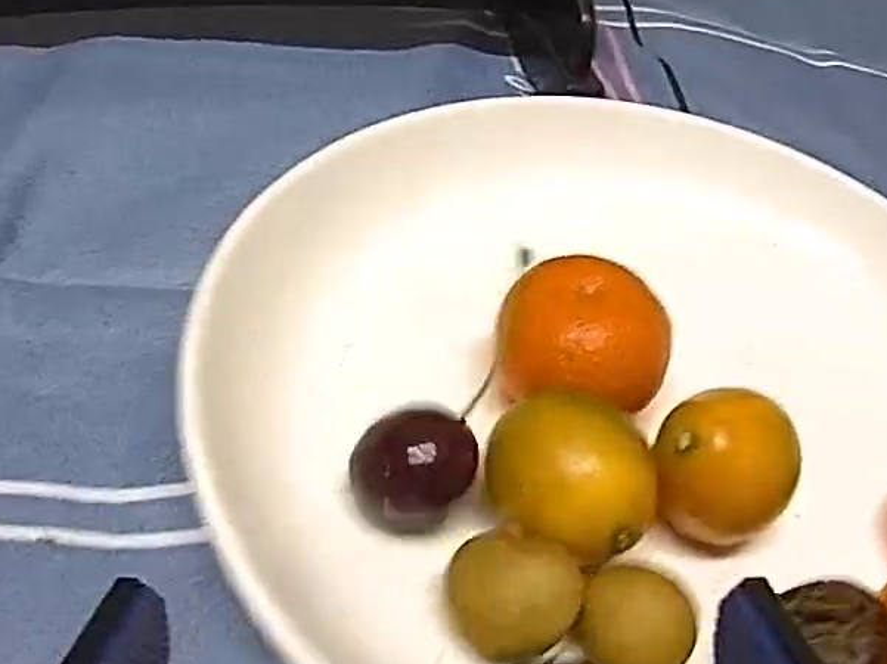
Can you measure the white oval plate near column 346, row 295 to the dark round fruit near column 419, row 455?
(A) 76 millimetres (B) 151 millimetres
A
How wide should I open the fingers to get around the dark round fruit near column 419, row 455?
(A) 6 millimetres (B) 25 millimetres (C) 50 millimetres (D) 12 millimetres
B
Farther one, the white oval plate near column 346, row 295 or the dark round fruit near column 419, row 455?
(A) the white oval plate (B) the dark round fruit
A
